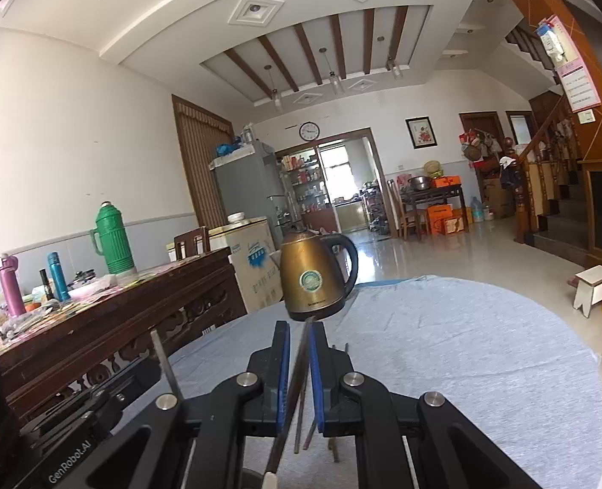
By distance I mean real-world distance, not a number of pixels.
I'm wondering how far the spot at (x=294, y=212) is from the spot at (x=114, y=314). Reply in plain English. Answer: Around 11.8 ft, point to point.
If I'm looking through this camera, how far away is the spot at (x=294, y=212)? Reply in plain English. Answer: 13.1 ft or so.
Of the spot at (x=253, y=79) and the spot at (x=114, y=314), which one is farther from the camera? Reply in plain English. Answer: The spot at (x=253, y=79), I'd say.
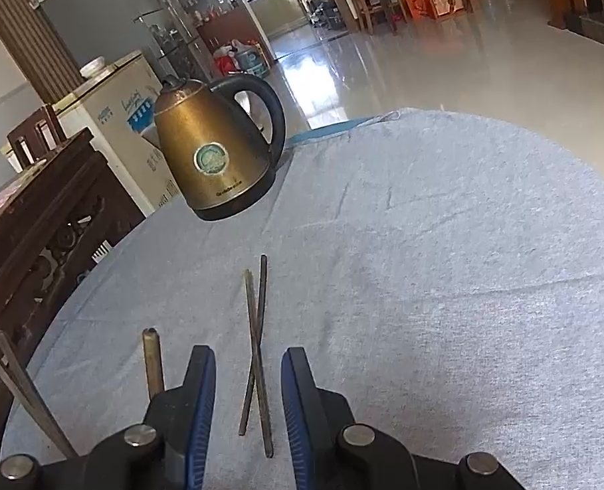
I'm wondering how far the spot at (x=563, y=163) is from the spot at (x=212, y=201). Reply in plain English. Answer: Around 1.7 ft, point to point.
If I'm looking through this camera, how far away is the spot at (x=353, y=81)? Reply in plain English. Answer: 9.1 ft or so.
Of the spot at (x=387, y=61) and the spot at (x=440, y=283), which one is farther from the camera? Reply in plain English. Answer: The spot at (x=387, y=61), I'd say.
